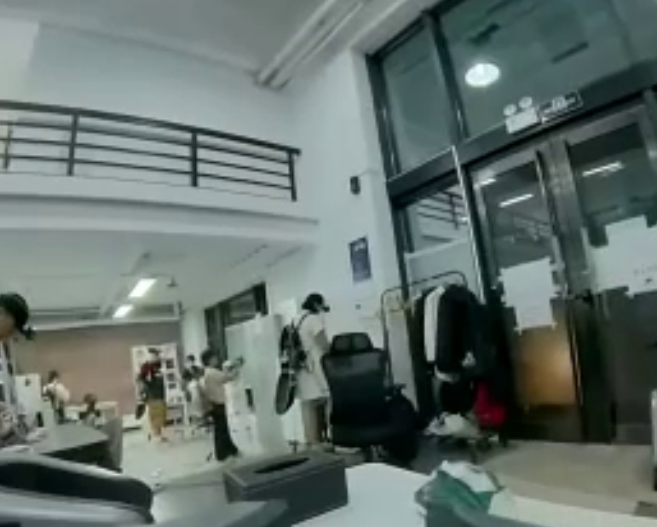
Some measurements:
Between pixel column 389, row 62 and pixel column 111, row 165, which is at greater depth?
Pixel column 389, row 62.

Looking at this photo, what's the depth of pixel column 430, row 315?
2.97m.

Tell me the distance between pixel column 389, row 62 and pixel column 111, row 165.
3.37m.

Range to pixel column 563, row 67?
2.84m.

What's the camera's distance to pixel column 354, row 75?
4.42m.

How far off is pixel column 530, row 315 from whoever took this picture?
2.91m.

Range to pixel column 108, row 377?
5.69m.

